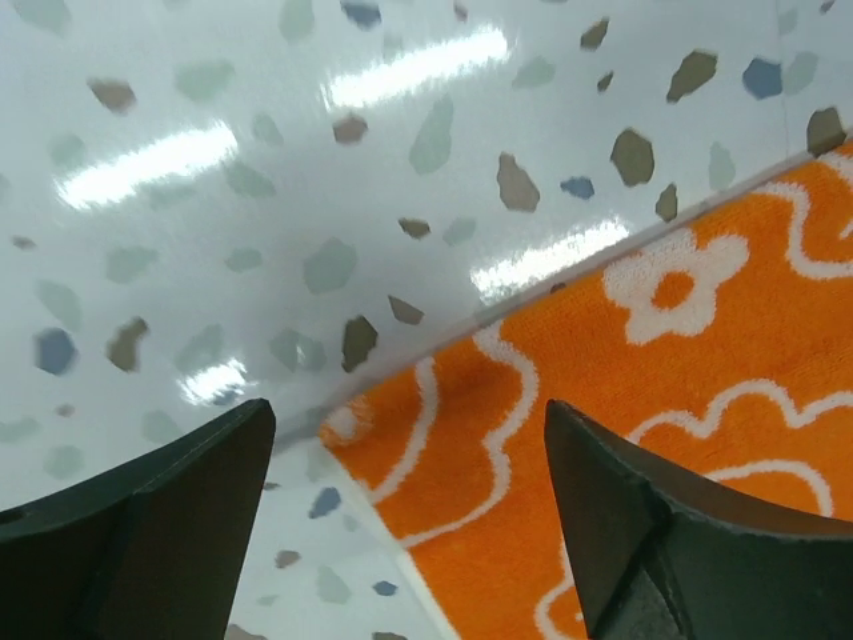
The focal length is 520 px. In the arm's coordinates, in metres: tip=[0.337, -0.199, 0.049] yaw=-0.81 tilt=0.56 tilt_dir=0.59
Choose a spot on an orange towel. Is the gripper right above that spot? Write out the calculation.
Orange towel: at (703, 346)
Spot straight below the gripper: (399, 366)
Offset right in the picture: about 0.110 m
Offset up in the picture: about 0.004 m
Picture right, in the arm's axes = (cos(yaw), sin(yaw)) = (cos(-0.81), sin(-0.81)) = (0.689, -0.724)
Picture up, in the arm's axes = (-sin(yaw), cos(yaw)) = (0.724, 0.689)
Move = offset right * picture right + offset up * picture up = 0.110 * (0.689, -0.724) + 0.004 * (0.724, 0.689) = (0.079, -0.077) m
Goal = tip + move = (0.337, -0.199) + (0.079, -0.077) = (0.416, -0.276) m
Length of the move = sqrt(0.079^2 + (-0.077)^2) = 0.110 m
Lined up (within 0.02 m)? 0.110 >= 0.02, so no
